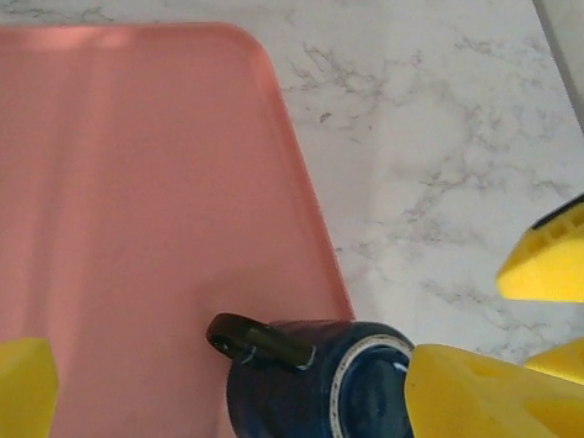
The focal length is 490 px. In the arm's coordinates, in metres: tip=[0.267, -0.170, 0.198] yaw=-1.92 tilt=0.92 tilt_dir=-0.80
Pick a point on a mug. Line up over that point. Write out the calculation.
Mug: pixel (316, 388)
Spot straight below the gripper: (57, 356)
Offset right in the picture ≈ 0.106 m
Offset up in the picture ≈ -0.013 m
Picture right, in the arm's axes = (cos(yaw), sin(yaw)) = (cos(-1.92), sin(-1.92)) = (-0.342, -0.940)
Picture up, in the arm's axes = (-sin(yaw), cos(yaw)) = (0.940, -0.342)
Move = offset right × picture right + offset up × picture up = 0.106 × (-0.342, -0.940) + (-0.013) × (0.940, -0.342) = (-0.048, -0.095) m
New position = tip + move = (0.267, -0.170) + (-0.048, -0.095) = (0.219, -0.265) m
Length of the move = √((-0.048)² + (-0.095)²) = 0.106 m
Lined up already (within 0.02 m)? 0.106 ≥ 0.02, so no
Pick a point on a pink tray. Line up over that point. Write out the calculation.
Pink tray: pixel (90, 188)
Spot straight below the gripper: (57, 356)
Offset right in the picture ≈ 0.009 m
Offset up in the picture ≈ 0.094 m
Picture right, in the arm's axes = (cos(yaw), sin(yaw)) = (cos(-1.92), sin(-1.92)) = (-0.342, -0.940)
Picture up, in the arm's axes = (-sin(yaw), cos(yaw)) = (0.940, -0.342)
Move = offset right × picture right + offset up × picture up = 0.009 × (-0.342, -0.940) + 0.094 × (0.940, -0.342) = (0.085, -0.041) m
New position = tip + move = (0.267, -0.170) + (0.085, -0.041) = (0.352, -0.211) m
Length of the move = √(0.085² + (-0.041)²) = 0.094 m
Lined up already (within 0.02 m)? 0.094 ≥ 0.02, so no
